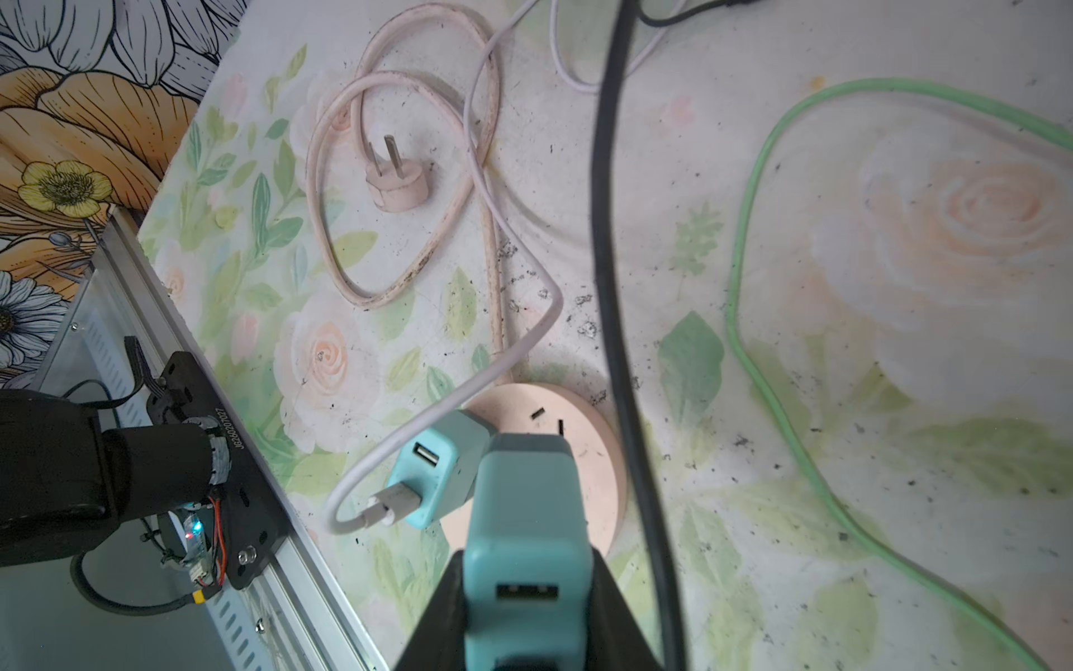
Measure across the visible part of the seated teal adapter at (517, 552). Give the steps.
Physical size: about 2.5 cm
Edges: (464, 552), (592, 552)
Size in the image = 592 - 464 = 128 px
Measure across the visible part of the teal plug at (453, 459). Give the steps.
Physical size: about 4.5 cm
Edges: (412, 490), (494, 430)
Size in the image = sqrt((494 - 412)^2 + (490 - 430)^2) = 102 px
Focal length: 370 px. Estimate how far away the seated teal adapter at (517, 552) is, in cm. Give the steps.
Depth = focal length * physical size / size in the image = 370 * 2.5 / 128 = 7.2 cm
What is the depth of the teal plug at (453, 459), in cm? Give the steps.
Depth = focal length * physical size / size in the image = 370 * 4.5 / 102 = 16.3 cm
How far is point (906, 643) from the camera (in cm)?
15.3
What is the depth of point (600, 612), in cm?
6.8
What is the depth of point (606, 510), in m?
0.172
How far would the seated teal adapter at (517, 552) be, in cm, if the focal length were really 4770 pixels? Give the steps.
Depth = focal length * physical size / size in the image = 4770 * 2.5 / 128 = 93.2 cm
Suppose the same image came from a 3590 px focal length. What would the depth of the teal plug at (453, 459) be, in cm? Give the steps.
Depth = focal length * physical size / size in the image = 3590 * 4.5 / 102 = 158.4 cm
